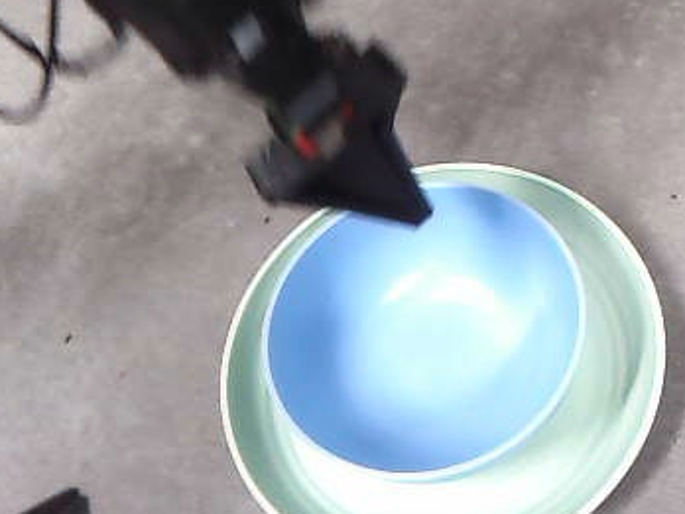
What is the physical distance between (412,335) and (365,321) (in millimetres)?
24

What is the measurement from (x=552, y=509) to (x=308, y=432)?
106 mm

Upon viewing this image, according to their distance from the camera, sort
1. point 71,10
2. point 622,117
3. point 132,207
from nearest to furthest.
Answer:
point 622,117, point 132,207, point 71,10

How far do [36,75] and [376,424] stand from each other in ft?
1.164

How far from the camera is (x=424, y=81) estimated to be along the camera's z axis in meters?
0.505

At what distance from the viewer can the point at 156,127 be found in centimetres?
54.5

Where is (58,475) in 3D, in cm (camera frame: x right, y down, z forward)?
(-13.7, 10.6, 44.0)

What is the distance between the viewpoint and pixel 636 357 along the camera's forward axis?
0.383 meters

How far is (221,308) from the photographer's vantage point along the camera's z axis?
0.464m

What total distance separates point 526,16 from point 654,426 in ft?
0.830

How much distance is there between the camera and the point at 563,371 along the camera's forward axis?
34.6cm

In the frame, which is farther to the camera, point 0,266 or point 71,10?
point 71,10

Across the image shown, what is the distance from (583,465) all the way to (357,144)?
16.4cm

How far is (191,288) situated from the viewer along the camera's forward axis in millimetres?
476

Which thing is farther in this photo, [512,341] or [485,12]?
[485,12]

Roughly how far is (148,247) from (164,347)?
0.214ft

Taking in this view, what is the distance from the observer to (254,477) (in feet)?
1.268

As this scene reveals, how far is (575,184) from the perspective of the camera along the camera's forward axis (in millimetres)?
442

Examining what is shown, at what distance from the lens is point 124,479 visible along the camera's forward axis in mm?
429

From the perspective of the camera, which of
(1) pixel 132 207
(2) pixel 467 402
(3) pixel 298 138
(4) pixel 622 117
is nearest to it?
(3) pixel 298 138

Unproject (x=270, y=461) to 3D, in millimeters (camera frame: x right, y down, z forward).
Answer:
(-32, 92, 399)

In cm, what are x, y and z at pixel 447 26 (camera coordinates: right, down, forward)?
(6.2, -13.4, 52.1)

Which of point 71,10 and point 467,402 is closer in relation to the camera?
point 467,402
